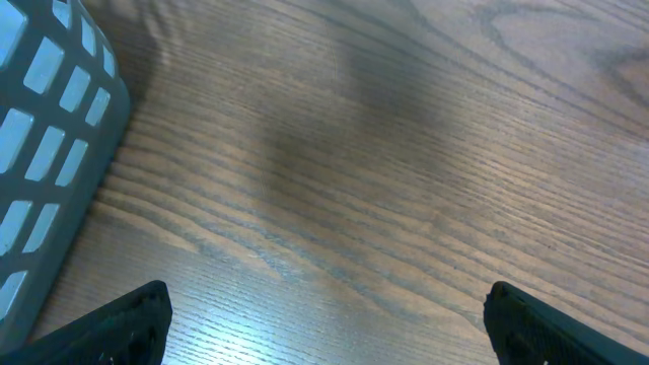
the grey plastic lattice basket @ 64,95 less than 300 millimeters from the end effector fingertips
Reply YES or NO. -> YES.
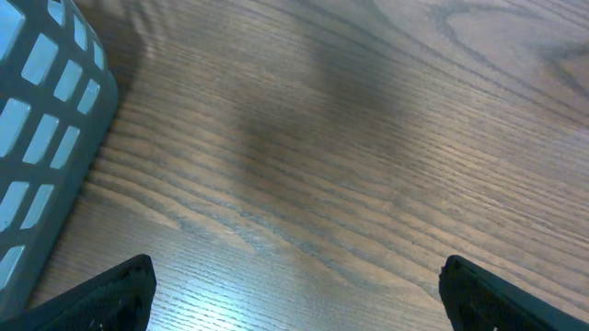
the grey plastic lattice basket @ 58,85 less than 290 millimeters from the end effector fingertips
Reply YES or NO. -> YES.
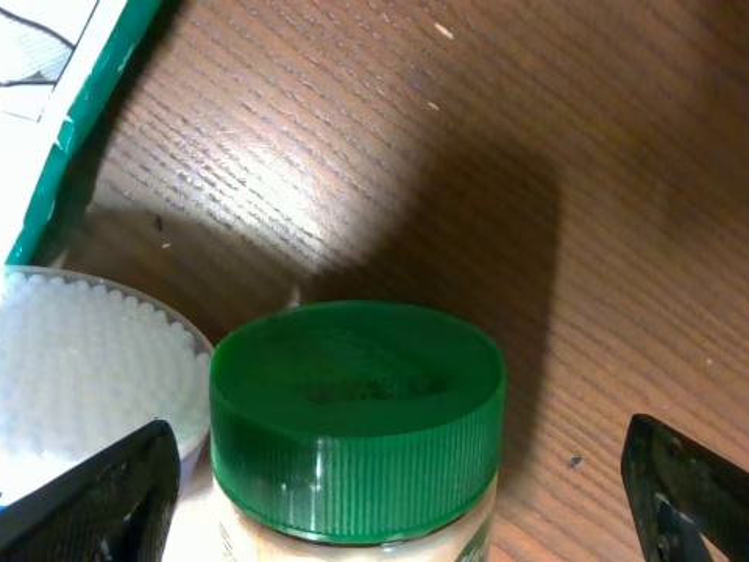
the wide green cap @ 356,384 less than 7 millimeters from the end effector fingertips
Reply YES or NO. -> NO.
